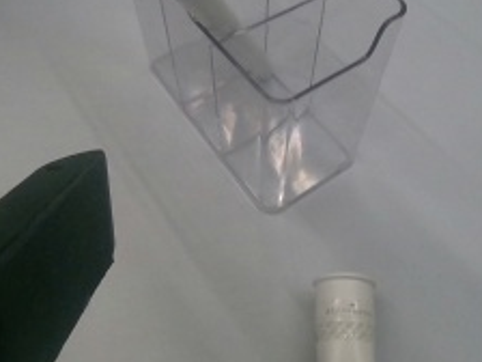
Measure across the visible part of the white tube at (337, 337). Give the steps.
Physical span ≈ 2.1 cm
Endpoints: (317, 337), (373, 337)
Span in the image = 373 - 317 = 56 px
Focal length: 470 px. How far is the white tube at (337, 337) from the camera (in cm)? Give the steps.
Distance = focal length × physical span / span in the image = 470 × 2.1 / 56 = 17.6 cm
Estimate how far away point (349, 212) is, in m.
0.23
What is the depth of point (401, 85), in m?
0.28
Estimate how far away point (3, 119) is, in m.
0.26
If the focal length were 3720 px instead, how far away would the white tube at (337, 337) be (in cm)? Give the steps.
Distance = focal length × physical span / span in the image = 3720 × 2.1 / 56 = 139.5 cm
